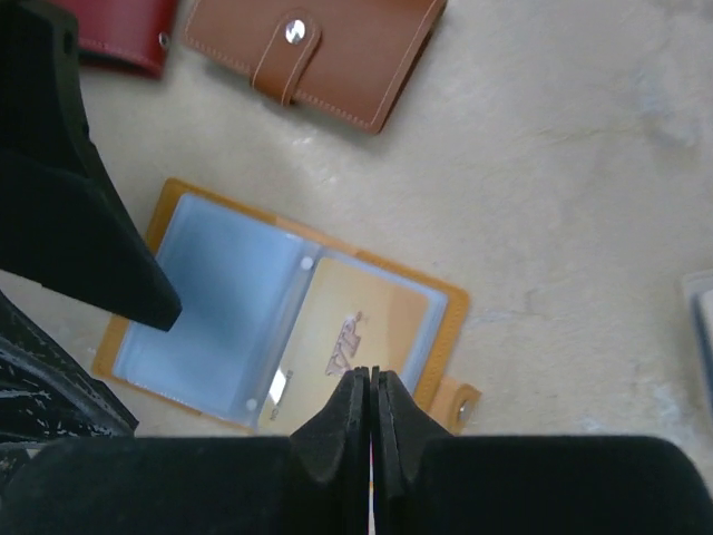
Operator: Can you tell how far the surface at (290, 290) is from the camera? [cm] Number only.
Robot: 23.9
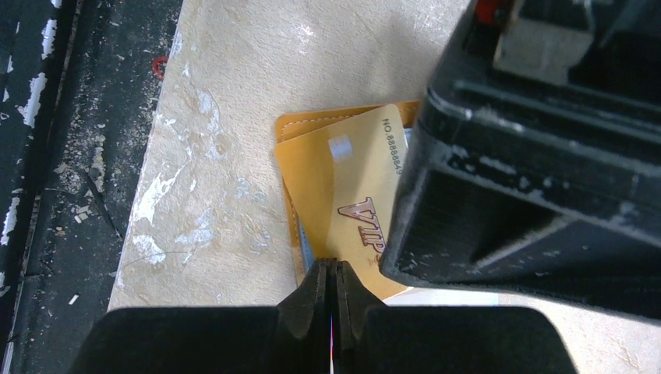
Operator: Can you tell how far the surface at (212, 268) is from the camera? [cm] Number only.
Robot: 14.7
